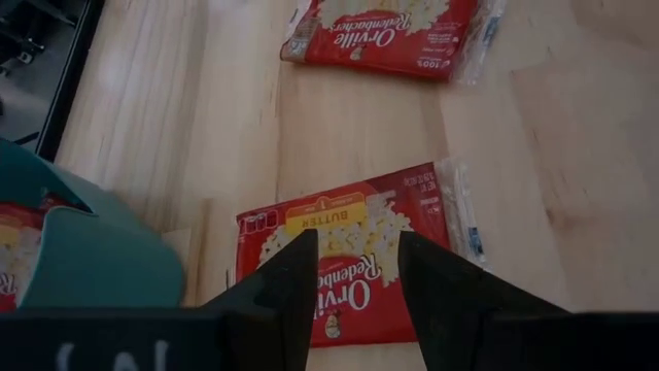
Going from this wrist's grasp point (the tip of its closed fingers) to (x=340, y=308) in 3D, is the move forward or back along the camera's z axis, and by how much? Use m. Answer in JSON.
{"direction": "forward", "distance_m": 0.093}

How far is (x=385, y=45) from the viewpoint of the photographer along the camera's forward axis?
25.5cm

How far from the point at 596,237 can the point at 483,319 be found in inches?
6.18

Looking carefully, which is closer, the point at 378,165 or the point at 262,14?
the point at 378,165

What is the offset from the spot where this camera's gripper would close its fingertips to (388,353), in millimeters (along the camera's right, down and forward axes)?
(23, 77, 84)

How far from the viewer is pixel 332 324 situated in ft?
0.661

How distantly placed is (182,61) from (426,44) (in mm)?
301

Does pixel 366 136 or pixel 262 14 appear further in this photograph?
pixel 262 14

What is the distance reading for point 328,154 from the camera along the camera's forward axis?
25.9cm

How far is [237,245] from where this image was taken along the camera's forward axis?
255 mm

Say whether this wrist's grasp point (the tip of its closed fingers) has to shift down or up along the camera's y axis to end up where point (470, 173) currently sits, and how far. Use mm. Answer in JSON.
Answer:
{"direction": "up", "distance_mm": 29}

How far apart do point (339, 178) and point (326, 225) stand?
39mm

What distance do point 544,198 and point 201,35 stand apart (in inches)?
15.78

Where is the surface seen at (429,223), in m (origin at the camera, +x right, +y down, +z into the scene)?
(0.058, 0.020, 0.198)

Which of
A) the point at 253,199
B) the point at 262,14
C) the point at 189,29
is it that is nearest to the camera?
the point at 253,199

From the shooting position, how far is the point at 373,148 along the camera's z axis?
24.4cm

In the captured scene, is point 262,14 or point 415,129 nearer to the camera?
point 415,129

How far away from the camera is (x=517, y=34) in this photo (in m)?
0.227

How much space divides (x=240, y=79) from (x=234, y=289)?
1.020 ft

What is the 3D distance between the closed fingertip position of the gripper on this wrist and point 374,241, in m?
0.101

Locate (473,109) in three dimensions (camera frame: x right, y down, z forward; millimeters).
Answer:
(94, -53, 222)

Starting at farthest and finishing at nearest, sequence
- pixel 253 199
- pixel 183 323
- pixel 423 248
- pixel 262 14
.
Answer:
1. pixel 262 14
2. pixel 253 199
3. pixel 423 248
4. pixel 183 323

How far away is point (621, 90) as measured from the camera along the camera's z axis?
0.188 meters

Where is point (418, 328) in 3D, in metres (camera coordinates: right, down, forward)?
(0.023, 0.036, 0.087)

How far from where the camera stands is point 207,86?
36.0 cm

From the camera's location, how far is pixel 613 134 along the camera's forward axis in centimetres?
18.3
